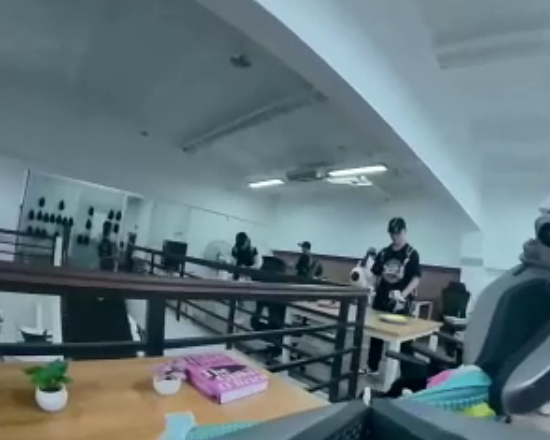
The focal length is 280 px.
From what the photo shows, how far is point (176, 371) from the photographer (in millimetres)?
605

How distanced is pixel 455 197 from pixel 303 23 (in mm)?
2537

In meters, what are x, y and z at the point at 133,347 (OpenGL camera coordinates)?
(-0.488, -0.399, -0.888)

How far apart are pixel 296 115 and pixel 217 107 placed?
3.994 ft

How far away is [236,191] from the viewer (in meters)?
6.23

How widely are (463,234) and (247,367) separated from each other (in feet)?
15.13

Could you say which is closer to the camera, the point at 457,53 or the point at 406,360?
the point at 406,360

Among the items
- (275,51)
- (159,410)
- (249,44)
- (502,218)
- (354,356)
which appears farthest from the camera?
(502,218)

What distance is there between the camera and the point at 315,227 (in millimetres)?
5768

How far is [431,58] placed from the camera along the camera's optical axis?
2.37 metres

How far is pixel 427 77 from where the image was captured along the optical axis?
2339 mm

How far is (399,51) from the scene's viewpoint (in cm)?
197.9

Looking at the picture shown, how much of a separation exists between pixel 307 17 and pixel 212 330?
111.30 inches

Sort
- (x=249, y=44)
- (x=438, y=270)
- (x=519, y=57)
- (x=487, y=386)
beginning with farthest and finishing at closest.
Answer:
(x=438, y=270), (x=249, y=44), (x=519, y=57), (x=487, y=386)

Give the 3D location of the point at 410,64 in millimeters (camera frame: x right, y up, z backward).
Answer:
(1058, 1368, -2101)

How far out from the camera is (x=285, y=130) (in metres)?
4.72

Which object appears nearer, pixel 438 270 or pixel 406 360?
pixel 406 360

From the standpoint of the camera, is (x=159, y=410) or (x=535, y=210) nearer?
(x=159, y=410)

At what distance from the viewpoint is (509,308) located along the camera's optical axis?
0.12m

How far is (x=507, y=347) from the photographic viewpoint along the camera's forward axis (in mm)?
105

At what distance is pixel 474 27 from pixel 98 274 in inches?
129.33

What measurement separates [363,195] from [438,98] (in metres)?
2.91

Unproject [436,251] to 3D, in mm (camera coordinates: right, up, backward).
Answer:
(2789, -509, -4344)
